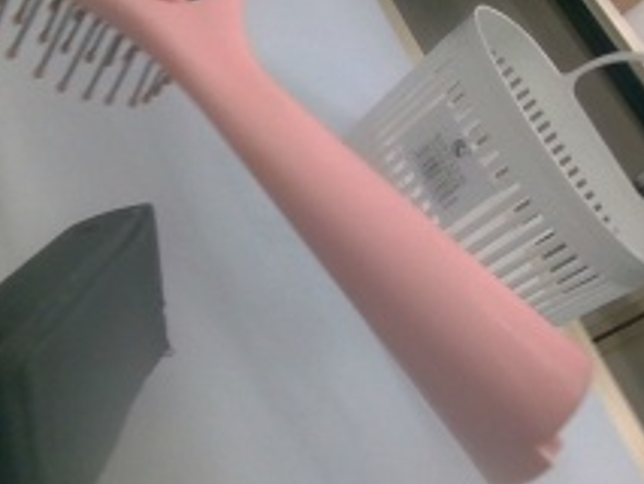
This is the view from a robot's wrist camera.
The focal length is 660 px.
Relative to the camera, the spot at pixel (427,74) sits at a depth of 12 inches.
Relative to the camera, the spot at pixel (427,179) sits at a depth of 11 inches.
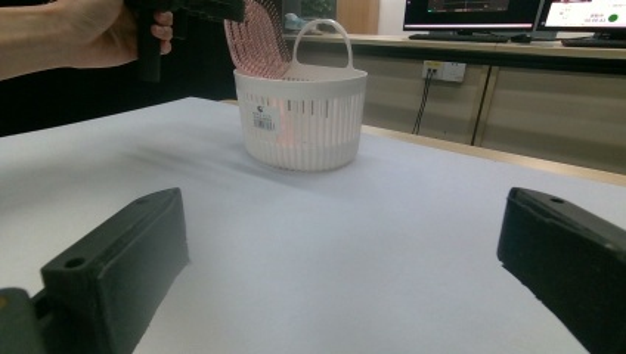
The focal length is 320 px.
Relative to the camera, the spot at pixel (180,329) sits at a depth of 7 inches.
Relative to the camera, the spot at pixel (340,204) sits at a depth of 12 inches.
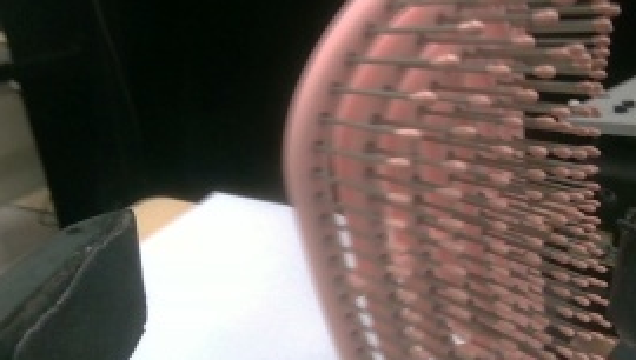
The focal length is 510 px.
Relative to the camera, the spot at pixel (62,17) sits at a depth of 50 inches.
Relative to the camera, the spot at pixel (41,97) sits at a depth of 50 inches.
